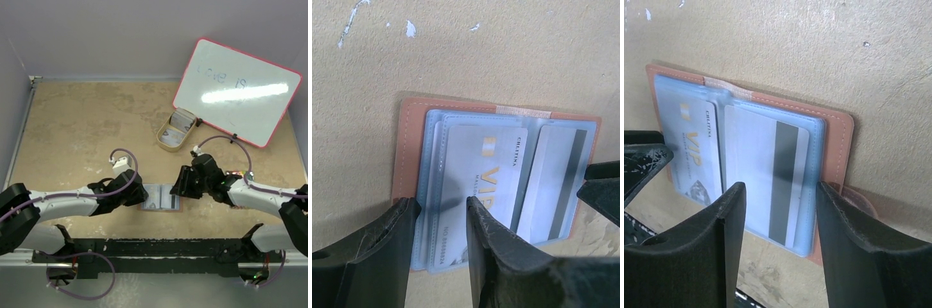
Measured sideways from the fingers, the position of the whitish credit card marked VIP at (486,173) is 2.6 centimeters right.
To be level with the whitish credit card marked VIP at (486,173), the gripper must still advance 1.9 centimeters.
